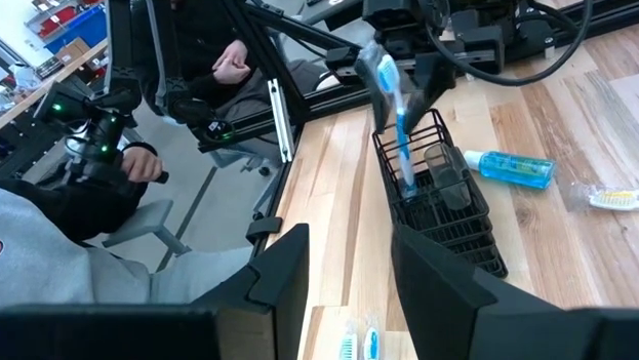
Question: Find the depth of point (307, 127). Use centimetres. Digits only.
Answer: 65.2

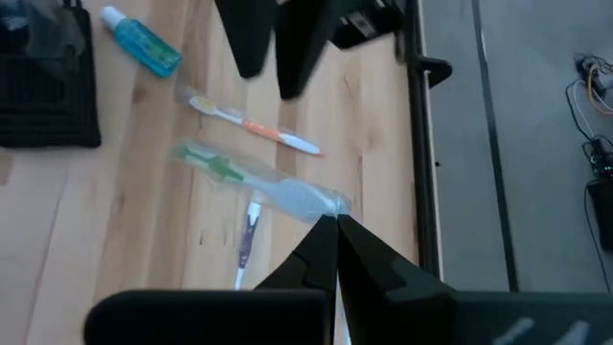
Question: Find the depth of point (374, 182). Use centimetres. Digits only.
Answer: 45.8

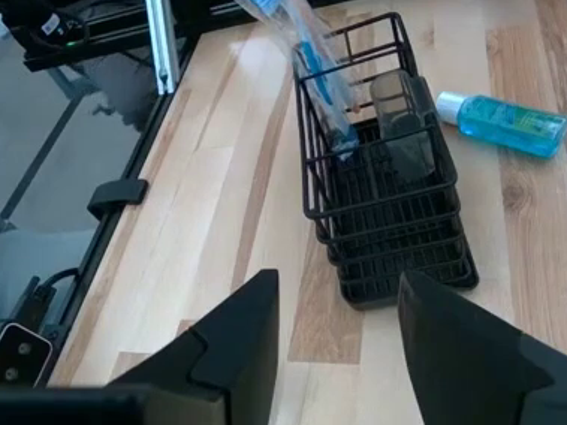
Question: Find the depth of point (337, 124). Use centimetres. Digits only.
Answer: 36.0

